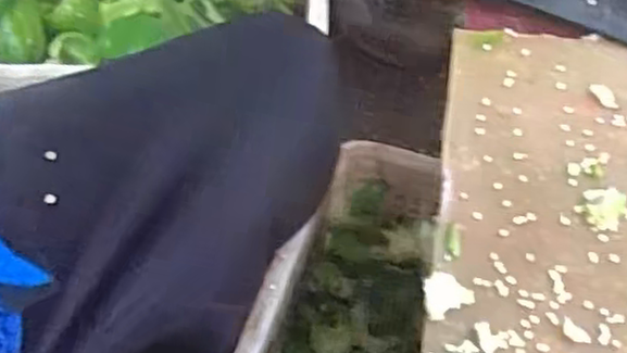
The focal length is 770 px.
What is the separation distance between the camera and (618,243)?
490mm

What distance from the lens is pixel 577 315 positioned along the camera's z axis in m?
0.466

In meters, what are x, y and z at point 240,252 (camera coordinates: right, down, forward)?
(-0.049, 0.051, 0.526)

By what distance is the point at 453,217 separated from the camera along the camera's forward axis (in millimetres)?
504

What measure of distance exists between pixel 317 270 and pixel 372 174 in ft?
0.315

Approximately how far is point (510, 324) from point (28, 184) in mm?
295

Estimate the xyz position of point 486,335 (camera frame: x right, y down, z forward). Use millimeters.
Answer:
(104, 95, 459)

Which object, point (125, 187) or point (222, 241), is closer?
point (125, 187)

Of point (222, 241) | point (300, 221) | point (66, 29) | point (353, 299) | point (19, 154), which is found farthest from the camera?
point (66, 29)

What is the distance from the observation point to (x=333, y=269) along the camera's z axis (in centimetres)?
65.6

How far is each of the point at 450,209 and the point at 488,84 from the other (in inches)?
4.34

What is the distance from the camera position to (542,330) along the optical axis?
0.461 metres

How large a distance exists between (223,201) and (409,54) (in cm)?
53.8

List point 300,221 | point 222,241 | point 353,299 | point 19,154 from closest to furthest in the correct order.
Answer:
point 19,154, point 222,241, point 300,221, point 353,299

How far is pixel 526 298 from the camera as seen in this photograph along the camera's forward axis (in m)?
0.472

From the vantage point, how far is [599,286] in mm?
476

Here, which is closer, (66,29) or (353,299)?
(353,299)

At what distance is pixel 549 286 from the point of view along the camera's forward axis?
0.476 metres

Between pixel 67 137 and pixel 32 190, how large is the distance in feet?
0.121

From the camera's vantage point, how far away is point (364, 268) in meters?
0.639

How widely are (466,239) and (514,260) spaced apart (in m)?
0.033

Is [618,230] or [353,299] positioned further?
[353,299]

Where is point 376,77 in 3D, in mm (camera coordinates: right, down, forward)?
(82, -127, 992)
